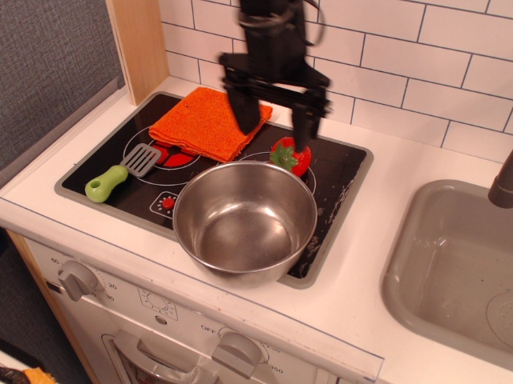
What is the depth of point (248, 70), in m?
0.382
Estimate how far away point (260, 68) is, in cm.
37.4
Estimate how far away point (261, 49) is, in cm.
36.1
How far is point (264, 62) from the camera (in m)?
0.368
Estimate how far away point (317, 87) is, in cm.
35.8
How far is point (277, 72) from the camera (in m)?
0.368
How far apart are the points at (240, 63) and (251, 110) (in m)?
0.046
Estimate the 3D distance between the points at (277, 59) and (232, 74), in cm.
5.8
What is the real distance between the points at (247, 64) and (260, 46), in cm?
3.6
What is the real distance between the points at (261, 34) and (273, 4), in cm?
2.5
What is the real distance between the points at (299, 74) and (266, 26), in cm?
4.9
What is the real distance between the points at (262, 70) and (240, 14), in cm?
4.3
